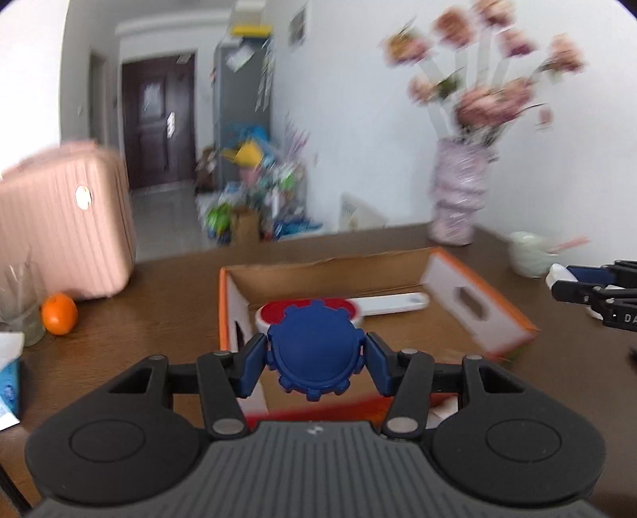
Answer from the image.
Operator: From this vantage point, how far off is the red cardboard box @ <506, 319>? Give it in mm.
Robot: about 311 millimetres
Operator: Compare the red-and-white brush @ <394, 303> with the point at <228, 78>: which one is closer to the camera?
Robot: the red-and-white brush @ <394, 303>
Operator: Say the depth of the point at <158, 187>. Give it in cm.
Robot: about 401.5 centimetres
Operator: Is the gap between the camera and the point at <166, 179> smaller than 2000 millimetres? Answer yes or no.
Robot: no
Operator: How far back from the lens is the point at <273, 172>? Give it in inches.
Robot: about 77.3 inches
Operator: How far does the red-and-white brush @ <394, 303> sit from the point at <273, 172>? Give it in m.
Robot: about 1.761 metres
